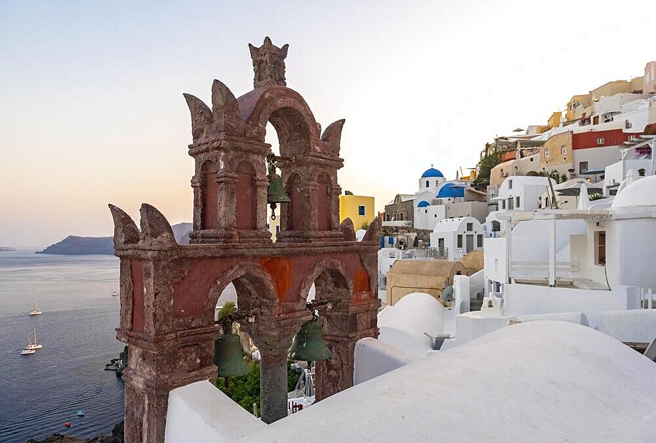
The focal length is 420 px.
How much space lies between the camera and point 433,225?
148 feet

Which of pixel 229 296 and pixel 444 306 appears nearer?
pixel 444 306

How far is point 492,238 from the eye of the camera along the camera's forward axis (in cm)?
2183

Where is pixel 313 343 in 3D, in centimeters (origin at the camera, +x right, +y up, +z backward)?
(-20, -170, -582)

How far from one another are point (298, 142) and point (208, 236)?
197cm

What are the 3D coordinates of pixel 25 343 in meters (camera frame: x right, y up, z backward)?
(-29.67, -11.95, -41.12)

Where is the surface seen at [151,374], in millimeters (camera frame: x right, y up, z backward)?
(-1798, -1564, -4273)

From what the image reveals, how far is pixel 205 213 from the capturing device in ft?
17.3

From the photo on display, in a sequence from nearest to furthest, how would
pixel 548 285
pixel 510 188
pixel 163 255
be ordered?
pixel 163 255
pixel 548 285
pixel 510 188

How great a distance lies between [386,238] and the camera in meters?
41.5

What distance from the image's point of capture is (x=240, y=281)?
17.6 feet

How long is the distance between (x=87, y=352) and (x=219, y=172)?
130 ft

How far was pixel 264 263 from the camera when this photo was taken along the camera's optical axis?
5.20 m

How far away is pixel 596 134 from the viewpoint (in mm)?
39781

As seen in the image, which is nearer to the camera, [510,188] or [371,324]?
[371,324]

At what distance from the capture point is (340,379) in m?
6.34

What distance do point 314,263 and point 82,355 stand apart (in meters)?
38.3

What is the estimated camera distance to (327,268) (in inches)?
238

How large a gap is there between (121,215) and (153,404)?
6.64 ft

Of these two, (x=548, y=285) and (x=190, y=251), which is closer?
(x=190, y=251)

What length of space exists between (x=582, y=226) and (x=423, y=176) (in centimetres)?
3453

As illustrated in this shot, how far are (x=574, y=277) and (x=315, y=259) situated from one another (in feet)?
55.4

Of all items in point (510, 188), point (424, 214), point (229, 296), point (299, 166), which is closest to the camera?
point (299, 166)
